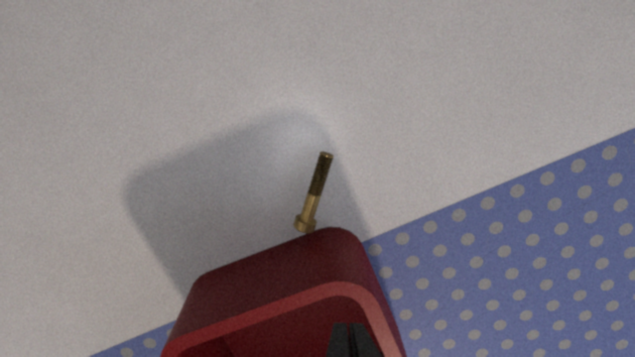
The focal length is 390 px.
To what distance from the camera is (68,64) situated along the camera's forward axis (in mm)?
191

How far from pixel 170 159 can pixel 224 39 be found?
0.07 metres

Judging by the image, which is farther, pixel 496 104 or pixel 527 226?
pixel 527 226

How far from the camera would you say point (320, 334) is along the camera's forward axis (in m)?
0.25

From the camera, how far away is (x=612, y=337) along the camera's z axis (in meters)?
0.26

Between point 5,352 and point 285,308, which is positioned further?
point 5,352

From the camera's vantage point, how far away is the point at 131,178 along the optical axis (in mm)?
212

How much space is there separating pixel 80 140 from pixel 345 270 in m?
0.15

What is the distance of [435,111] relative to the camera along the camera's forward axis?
20.4 centimetres

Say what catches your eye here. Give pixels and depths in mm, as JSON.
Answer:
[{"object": "bin", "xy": [283, 291], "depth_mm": 182}, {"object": "bolt", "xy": [314, 194], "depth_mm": 208}]

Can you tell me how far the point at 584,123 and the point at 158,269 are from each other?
254 mm

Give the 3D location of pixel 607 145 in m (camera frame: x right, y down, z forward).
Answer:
(0.158, -0.018, 0.212)

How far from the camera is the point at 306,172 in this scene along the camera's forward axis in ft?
0.70

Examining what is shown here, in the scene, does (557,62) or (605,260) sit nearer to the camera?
(557,62)

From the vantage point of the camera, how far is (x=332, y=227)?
0.22 m

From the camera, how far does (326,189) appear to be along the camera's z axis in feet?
0.71

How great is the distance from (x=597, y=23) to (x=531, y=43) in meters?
0.03

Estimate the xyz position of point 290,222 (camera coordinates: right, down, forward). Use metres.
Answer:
(-0.016, 0.025, 0.224)
